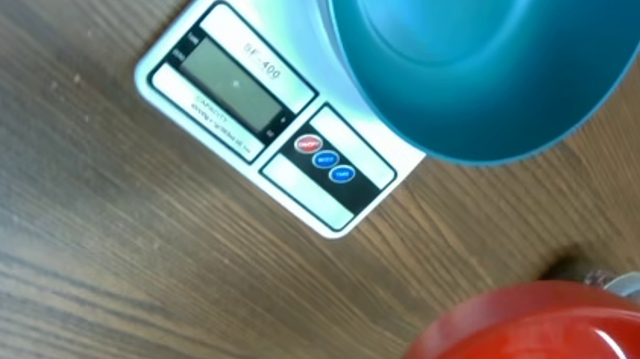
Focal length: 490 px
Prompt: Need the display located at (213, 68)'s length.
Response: 0.05 meters

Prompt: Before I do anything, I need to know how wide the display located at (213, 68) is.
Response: 0.02 meters

